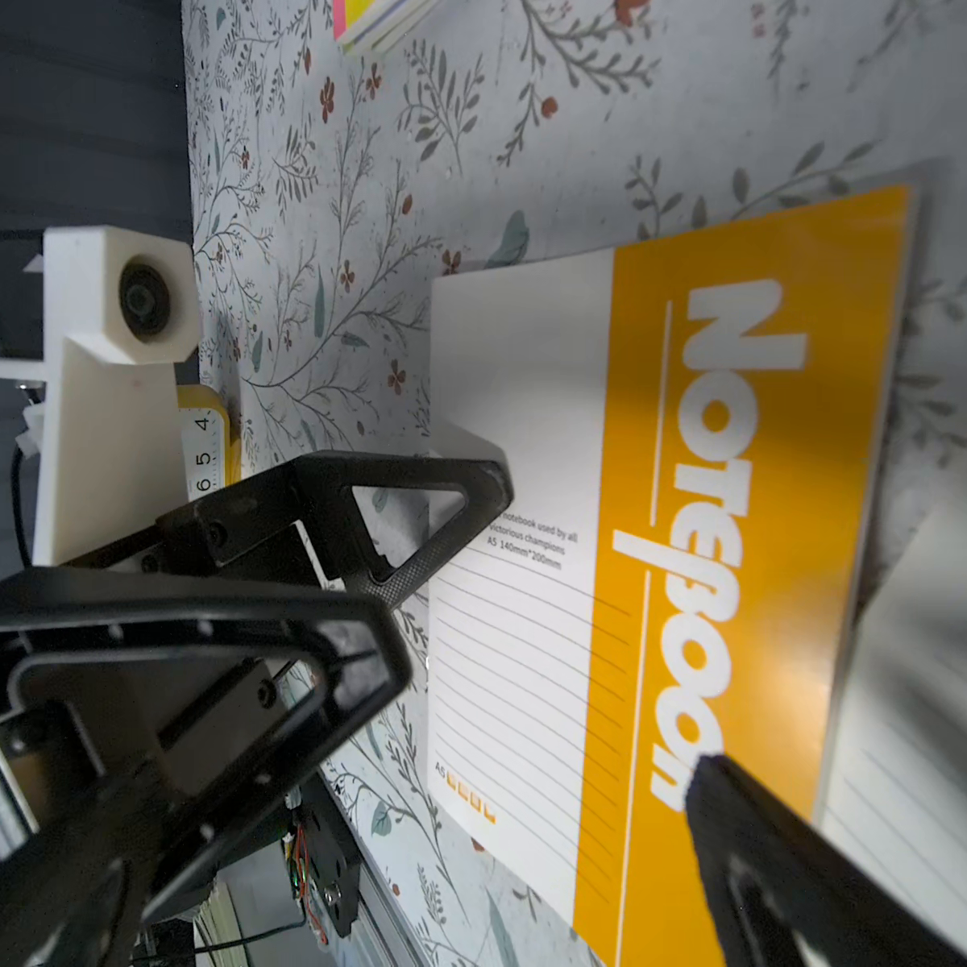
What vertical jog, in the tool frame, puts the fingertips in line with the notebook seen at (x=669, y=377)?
4.8 cm up
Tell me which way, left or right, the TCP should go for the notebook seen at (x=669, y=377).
Right
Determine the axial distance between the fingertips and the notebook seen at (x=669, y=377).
6.8 cm
